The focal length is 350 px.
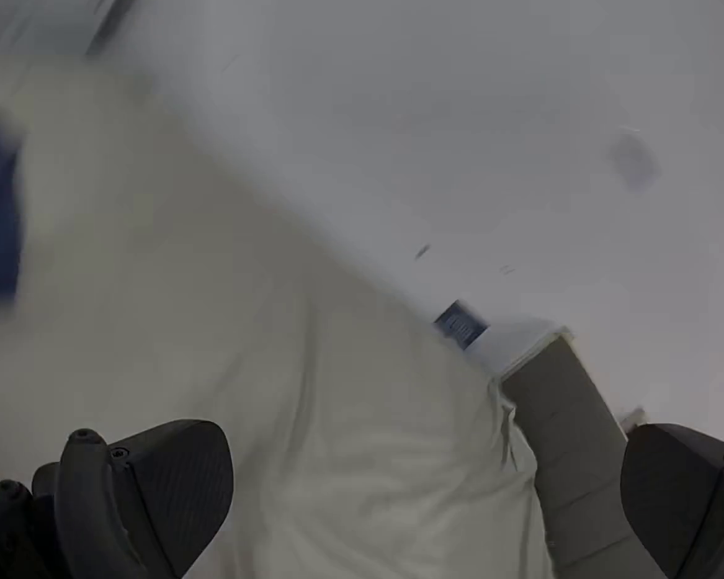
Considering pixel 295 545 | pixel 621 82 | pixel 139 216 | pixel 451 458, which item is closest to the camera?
pixel 295 545

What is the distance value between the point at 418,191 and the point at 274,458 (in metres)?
0.917

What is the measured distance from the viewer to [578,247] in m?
1.099

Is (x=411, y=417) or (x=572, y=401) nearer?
(x=411, y=417)

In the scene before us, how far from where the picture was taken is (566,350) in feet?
3.881

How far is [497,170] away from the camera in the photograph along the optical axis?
1045 millimetres

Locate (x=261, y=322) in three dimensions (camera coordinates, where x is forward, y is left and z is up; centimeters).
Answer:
(63.3, 18.4, -6.1)

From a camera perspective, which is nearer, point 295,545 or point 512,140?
point 295,545

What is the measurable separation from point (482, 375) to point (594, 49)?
1235 millimetres

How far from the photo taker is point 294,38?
969 millimetres

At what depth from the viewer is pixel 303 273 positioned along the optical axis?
2.764 ft

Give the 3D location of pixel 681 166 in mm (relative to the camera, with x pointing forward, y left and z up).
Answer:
(883, -1183, 447)

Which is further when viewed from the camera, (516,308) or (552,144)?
(516,308)

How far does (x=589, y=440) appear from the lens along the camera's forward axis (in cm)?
74.3

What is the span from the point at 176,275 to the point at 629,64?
4.733 feet

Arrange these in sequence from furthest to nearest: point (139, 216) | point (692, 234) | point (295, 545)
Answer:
1. point (692, 234)
2. point (139, 216)
3. point (295, 545)

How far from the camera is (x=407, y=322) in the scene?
1109 millimetres

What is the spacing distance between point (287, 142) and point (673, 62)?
145.8 cm

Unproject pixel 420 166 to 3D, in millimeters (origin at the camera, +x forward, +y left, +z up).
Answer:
(1085, -184, 398)

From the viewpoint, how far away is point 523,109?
3.106ft

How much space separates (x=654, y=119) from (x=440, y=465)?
4.343ft

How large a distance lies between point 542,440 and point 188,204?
1.064m

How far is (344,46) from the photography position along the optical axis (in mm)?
960
